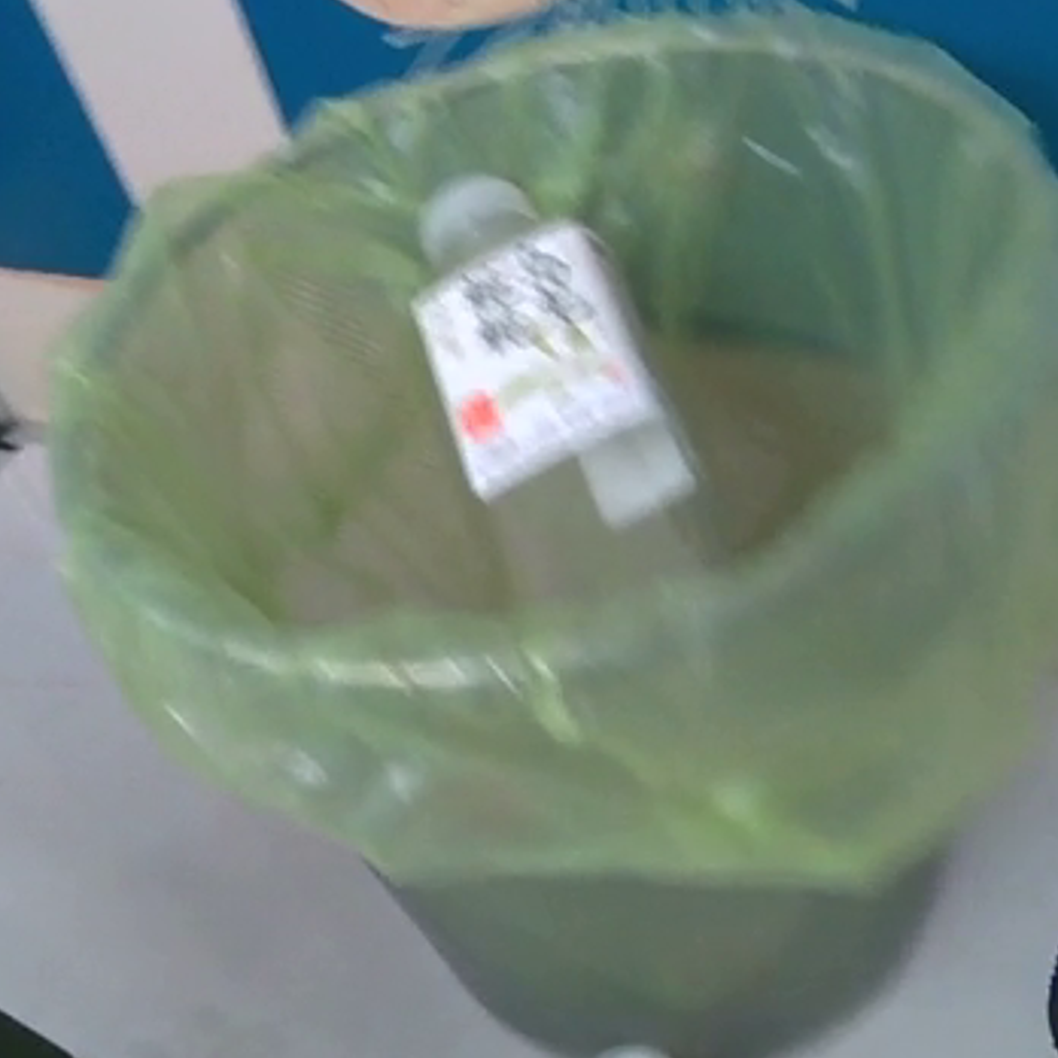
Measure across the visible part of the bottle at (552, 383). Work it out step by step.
Real size: about 6.0 cm
Edges: (450, 424), (639, 349)
Apparent size = sqrt((639 - 450)^2 + (424 - 349)^2) = 203 px
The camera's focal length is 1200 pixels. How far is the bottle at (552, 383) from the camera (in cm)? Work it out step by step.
Depth = focal length * real size / apparent size = 1200 * 6.0 / 203 = 35.5 cm
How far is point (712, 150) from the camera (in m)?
0.399
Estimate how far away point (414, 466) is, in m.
0.469
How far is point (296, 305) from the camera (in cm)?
40.7
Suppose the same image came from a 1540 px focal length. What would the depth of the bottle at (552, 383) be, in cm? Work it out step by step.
Depth = focal length * real size / apparent size = 1540 * 6.0 / 203 = 45.5 cm
